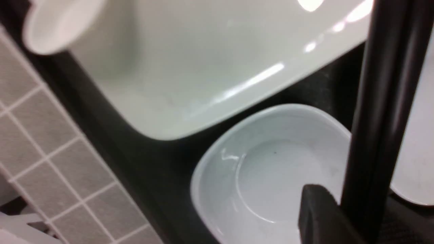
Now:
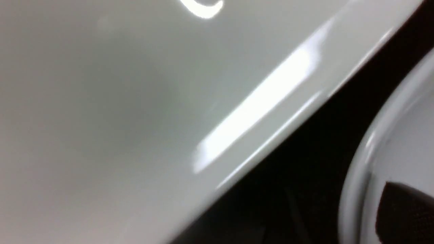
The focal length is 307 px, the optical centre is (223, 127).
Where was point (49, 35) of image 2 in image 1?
out of view
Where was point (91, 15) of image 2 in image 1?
out of view
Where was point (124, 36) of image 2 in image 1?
out of view
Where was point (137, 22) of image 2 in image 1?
out of view
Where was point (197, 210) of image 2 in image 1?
[298, 79]
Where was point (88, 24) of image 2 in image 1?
out of view
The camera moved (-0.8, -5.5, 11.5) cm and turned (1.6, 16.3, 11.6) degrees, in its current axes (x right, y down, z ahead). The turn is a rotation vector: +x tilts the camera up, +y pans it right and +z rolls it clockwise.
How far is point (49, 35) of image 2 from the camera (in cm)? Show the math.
Same point in image 1: out of view, so can't triangulate
Depth by eye ≈ 8.7 cm
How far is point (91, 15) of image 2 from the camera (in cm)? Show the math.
Same point in image 1: out of view, so can't triangulate
Depth by eye ≈ 8.9 cm
